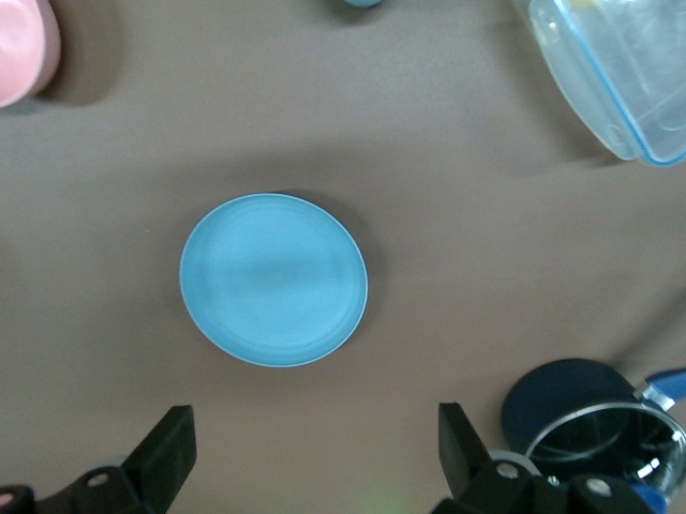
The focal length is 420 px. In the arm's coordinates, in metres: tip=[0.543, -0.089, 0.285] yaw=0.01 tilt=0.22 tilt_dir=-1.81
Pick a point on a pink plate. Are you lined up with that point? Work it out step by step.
Pink plate: at (29, 32)
Going straight down, the gripper lands at: (346, 229)
Error right in the picture ~ -0.281 m
Error up in the picture ~ 0.184 m
Picture right, in the arm's axes = (cos(yaw), sin(yaw)) = (cos(0.01), sin(0.01)) = (1.000, 0.010)
Picture up, in the arm's axes = (-sin(yaw), cos(yaw)) = (-0.010, 1.000)
Move = error right * picture right + error up * picture up = -0.281 * (1.000, 0.010) + 0.184 * (-0.010, 1.000) = (-0.283, 0.181) m
Goal = tip + move = (0.543, -0.089) + (-0.283, 0.181) = (0.260, 0.092) m
Length of the move = sqrt((-0.283)**2 + 0.181**2) = 0.336 m
Lined up (within 0.02 m)? 0.336 >= 0.02, so no
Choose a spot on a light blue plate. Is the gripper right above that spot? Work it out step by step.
Light blue plate: at (274, 273)
Going straight down, the gripper lands at: (346, 229)
Error right in the picture ~ -0.080 m
Error up in the picture ~ -0.053 m
Picture right, in the arm's axes = (cos(yaw), sin(yaw)) = (cos(0.01), sin(0.01)) = (1.000, 0.010)
Picture up, in the arm's axes = (-sin(yaw), cos(yaw)) = (-0.010, 1.000)
Move = error right * picture right + error up * picture up = -0.080 * (1.000, 0.010) + (-0.053) * (-0.010, 1.000) = (-0.079, -0.054) m
Goal = tip + move = (0.543, -0.089) + (-0.079, -0.054) = (0.464, -0.143) m
Length of the move = sqrt((-0.079)**2 + (-0.054)**2) = 0.096 m
Lined up (within 0.02 m)? 0.096 >= 0.02, so no
